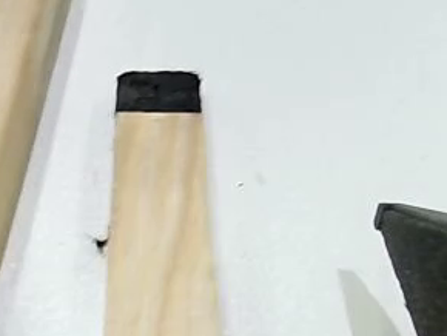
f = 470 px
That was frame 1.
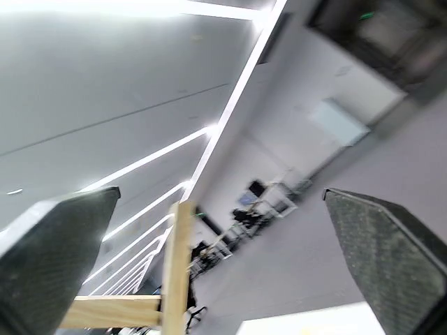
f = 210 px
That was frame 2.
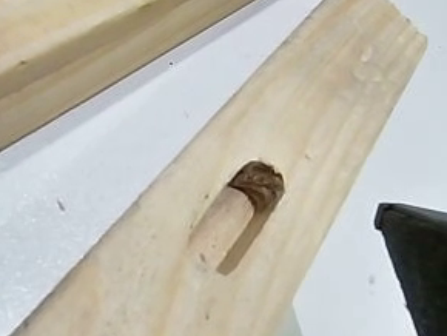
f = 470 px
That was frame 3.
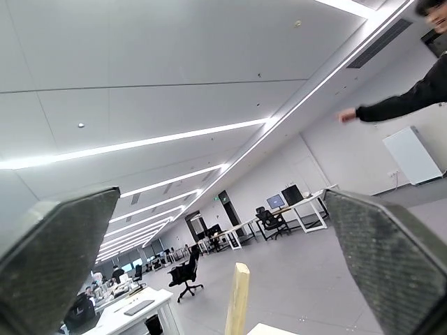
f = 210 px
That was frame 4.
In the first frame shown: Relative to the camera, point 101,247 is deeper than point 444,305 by 35 mm.
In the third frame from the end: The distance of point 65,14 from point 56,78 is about 448 mm.
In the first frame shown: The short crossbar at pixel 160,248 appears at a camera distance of 106 mm.
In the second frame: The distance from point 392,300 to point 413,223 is 26 mm.
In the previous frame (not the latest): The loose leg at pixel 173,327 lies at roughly 79 mm from the camera.
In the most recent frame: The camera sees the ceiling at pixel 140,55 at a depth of 1834 mm.
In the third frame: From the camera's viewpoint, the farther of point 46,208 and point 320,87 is point 320,87.
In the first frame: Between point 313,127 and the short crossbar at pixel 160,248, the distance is 64 mm.
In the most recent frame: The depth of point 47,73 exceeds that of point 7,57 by 223 mm.
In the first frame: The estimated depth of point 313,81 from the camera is 154 mm.
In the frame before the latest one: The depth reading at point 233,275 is 89 mm.
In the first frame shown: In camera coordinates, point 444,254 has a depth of 81 mm.
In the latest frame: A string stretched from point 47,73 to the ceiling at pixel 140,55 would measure 712 mm.
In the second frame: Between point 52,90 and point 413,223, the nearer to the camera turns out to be point 413,223.
